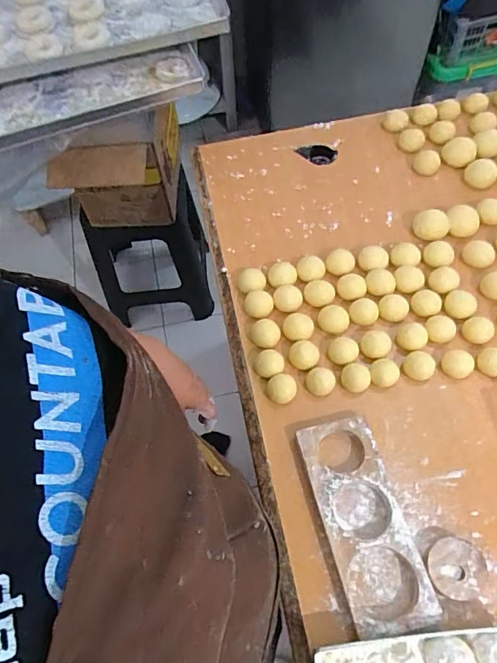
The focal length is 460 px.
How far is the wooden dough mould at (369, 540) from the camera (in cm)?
55.9
